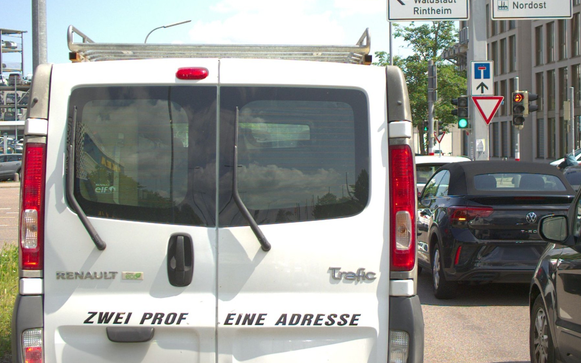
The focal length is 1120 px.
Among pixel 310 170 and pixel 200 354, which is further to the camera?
pixel 310 170

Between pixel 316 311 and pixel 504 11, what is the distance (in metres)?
24.6

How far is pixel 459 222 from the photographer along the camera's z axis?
11658mm

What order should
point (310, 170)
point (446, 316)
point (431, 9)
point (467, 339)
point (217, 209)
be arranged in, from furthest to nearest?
point (431, 9) → point (446, 316) → point (467, 339) → point (310, 170) → point (217, 209)

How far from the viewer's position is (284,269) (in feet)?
15.9

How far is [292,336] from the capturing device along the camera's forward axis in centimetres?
485

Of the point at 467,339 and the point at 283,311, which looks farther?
the point at 467,339

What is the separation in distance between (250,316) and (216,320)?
5.8 inches

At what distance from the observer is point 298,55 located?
509 cm

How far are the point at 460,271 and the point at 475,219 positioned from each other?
57cm

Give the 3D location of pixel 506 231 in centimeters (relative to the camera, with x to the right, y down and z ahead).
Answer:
(223, 51, 1156)

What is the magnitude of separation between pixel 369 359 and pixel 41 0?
911 cm

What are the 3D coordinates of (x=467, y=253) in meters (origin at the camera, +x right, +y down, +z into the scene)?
(1.83, 0.74, 11.62)

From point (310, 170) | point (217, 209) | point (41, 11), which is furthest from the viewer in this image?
point (41, 11)

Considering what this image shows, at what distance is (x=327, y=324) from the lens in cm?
486

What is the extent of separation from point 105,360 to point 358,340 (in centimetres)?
111

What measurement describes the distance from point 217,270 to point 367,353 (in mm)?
752

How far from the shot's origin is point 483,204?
38.0ft

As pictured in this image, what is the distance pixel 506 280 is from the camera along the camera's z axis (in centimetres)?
1147

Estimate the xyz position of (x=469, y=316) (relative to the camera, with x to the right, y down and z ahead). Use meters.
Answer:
(1.77, 1.33, 11.10)

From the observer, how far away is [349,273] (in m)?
4.92

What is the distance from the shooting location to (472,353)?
8.89m

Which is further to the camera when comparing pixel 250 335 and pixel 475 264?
pixel 475 264
